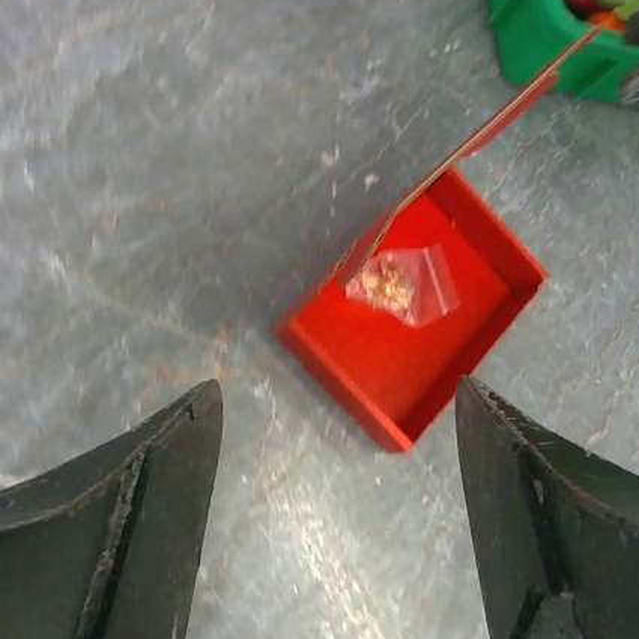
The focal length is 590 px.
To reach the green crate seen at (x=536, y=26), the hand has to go right.
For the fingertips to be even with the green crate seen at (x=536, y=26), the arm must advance 265 mm.
